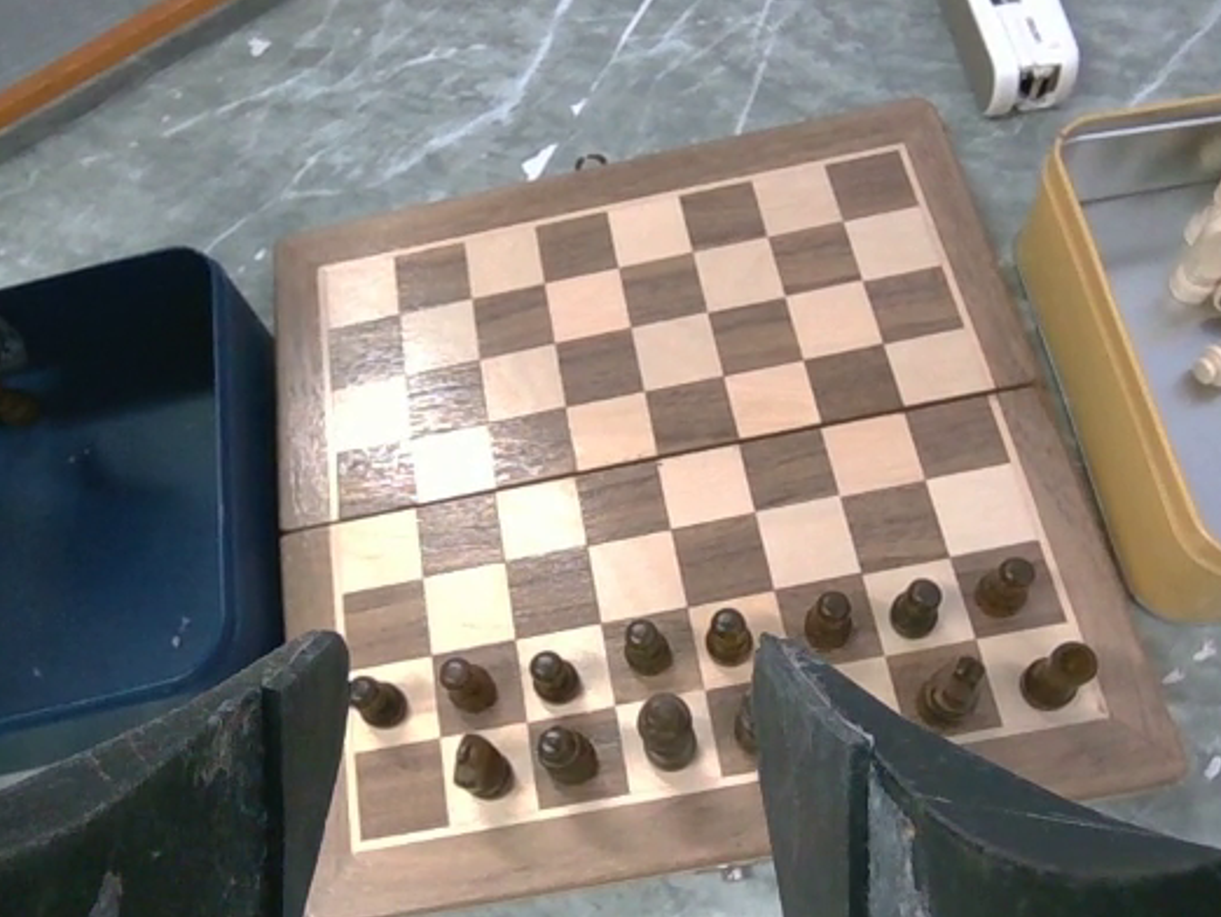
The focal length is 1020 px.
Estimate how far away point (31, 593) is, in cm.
41.9
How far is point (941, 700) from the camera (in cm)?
30.8
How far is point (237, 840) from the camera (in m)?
0.107
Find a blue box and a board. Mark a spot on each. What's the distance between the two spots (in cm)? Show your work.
Blue box: pixel (19, 585), depth ≈ 42.1 cm
Board: pixel (660, 403), depth ≈ 38.7 cm
Offset in the image plane ≈ 27.4 cm
Depth offset = 42.1 - 38.7 = 3.4 cm
Total distance = √(offset in the image plane² + depth offset²) = √(27.4² + 3.4²) = 27.6 cm
